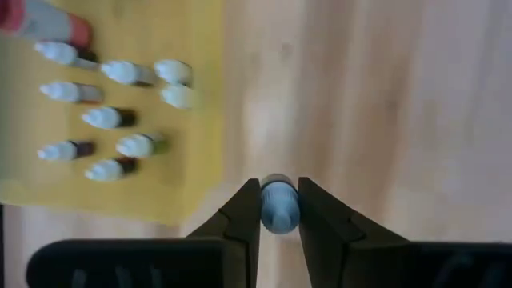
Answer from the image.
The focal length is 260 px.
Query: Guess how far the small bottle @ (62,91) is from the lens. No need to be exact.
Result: The small bottle @ (62,91) is at a depth of 9 in.
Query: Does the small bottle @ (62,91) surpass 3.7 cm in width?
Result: Nope.
